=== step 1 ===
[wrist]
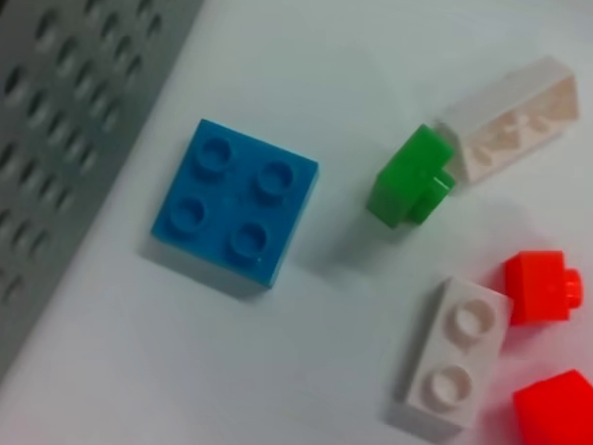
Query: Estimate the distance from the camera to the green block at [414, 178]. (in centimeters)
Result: 17.3 cm.
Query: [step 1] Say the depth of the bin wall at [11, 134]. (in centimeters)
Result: 13.2 cm.
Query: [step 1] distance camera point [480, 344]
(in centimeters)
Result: 18.7 cm.
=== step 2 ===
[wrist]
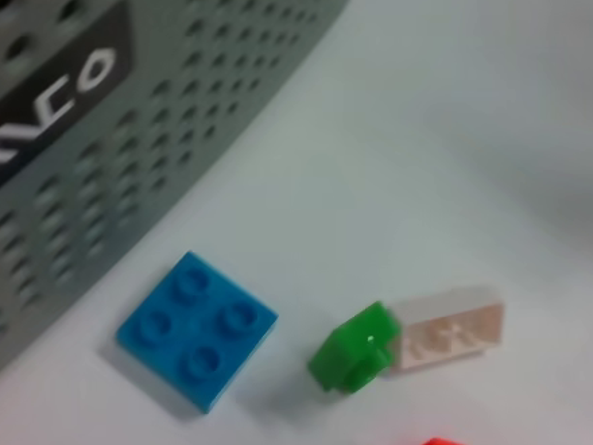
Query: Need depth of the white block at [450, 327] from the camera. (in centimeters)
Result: 23.0 cm.
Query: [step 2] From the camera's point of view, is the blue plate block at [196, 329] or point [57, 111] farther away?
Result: The blue plate block at [196, 329].
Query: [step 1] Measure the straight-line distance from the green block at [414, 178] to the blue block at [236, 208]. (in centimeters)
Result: 4.4 cm.
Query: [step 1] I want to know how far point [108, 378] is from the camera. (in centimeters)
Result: 19.6 cm.
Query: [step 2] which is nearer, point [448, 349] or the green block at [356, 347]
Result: The green block at [356, 347].
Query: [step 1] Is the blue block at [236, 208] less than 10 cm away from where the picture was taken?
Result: No.
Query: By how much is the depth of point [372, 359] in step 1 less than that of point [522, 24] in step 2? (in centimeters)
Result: 10.4 cm.
